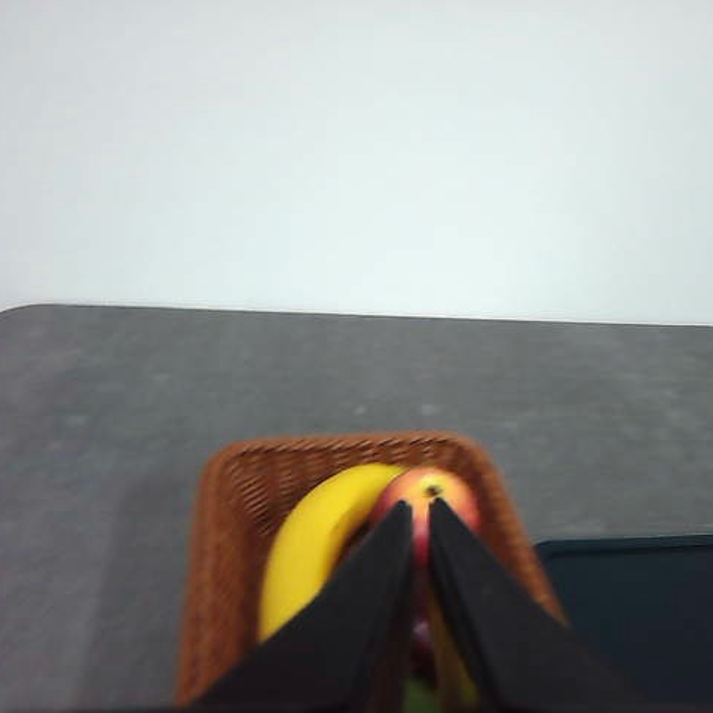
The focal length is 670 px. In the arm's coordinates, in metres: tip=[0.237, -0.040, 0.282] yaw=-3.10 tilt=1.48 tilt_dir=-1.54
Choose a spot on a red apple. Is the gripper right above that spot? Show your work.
Red apple: pixel (425, 483)
Going straight down, the gripper lands: below the image
Gap right in the image ≈ 0.019 m
Gap up in the image ≈ 0.251 m
Image right, in the arm's axes = (cos(yaw), sin(yaw)) = (cos(-3.10), sin(-3.10)) = (-0.999, -0.042)
Image up, in the arm's axes = (-sin(yaw), cos(yaw)) = (0.042, -0.999)
Move = gap right × image right + gap up × image up = 0.019 × (-0.999, -0.042) + 0.251 × (0.042, -0.999) = (-0.008, -0.252) m
Target = tip + move = (0.237, -0.040) + (-0.008, -0.252) = (0.229, -0.292) m
Distance to move = √((-0.008)² + (-0.252)²) = 0.252 m
Lined up (within 0.02 m)? 0.252 ≥ 0.02, so no
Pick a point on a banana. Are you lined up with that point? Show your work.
Banana: pixel (312, 535)
Going straight down, the gripper lands: below the image
Gap right in the image ≈ -0.048 m
Gap up in the image ≈ 0.226 m
Image right, in the arm's axes = (cos(yaw), sin(yaw)) = (cos(-3.10), sin(-3.10)) = (-0.999, -0.042)
Image up, in the arm's axes = (-sin(yaw), cos(yaw)) = (0.042, -0.999)
Move = gap right × image right + gap up × image up = -0.048 × (-0.999, -0.042) + 0.226 × (0.042, -0.999) = (0.057, -0.224) m
Target = tip + move = (0.237, -0.040) + (0.057, -0.224) = (0.294, -0.264) m
Distance to move = √(0.057² + (-0.224)²) = 0.231 m
Lined up (within 0.02 m)? 0.231 ≥ 0.02, so no
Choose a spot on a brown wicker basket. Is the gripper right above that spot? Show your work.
Brown wicker basket: pixel (256, 479)
Going straight down, the gripper lands: below the image
Gap right in the image ≈ -0.094 m
Gap up in the image ≈ 0.284 m
Image right, in the arm's axes = (cos(yaw), sin(yaw)) = (cos(-3.10), sin(-3.10)) = (-0.999, -0.042)
Image up, in the arm's axes = (-sin(yaw), cos(yaw)) = (0.042, -0.999)
Move = gap right × image right + gap up × image up = -0.094 × (-0.999, -0.042) + 0.284 × (0.042, -0.999) = (0.106, -0.280) m
Target = tip + move = (0.237, -0.040) + (0.106, -0.280) = (0.343, -0.320) m
Distance to move = √(0.106² + (-0.280)²) = 0.299 m
Lined up (within 0.02 m)? 0.299 ≥ 0.02, so no
